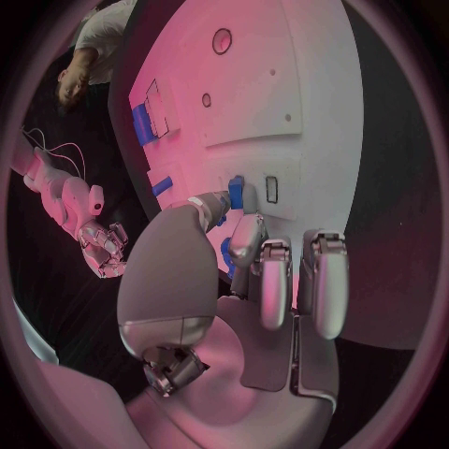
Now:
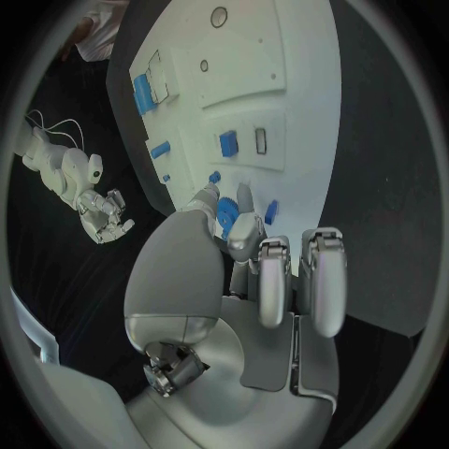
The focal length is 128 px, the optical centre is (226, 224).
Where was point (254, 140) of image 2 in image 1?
[265, 188]
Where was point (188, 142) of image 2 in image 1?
[191, 181]
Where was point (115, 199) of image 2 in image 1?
[117, 233]
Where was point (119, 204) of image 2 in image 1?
[121, 238]
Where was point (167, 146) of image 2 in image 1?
[170, 182]
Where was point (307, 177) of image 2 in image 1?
[320, 226]
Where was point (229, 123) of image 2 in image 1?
[236, 167]
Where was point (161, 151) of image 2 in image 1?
[163, 186]
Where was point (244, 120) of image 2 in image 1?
[253, 166]
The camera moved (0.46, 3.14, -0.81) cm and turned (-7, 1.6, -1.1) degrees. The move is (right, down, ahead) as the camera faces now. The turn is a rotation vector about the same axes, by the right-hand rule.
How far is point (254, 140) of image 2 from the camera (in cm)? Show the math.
Match in image 1: (265, 188)
Lens distortion: too large to triangulate
Depth by eye ~ 12.7 cm
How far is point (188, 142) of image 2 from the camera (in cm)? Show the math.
Match in image 1: (191, 181)
Lens distortion: too large to triangulate
Depth by eye ~ 19.7 cm
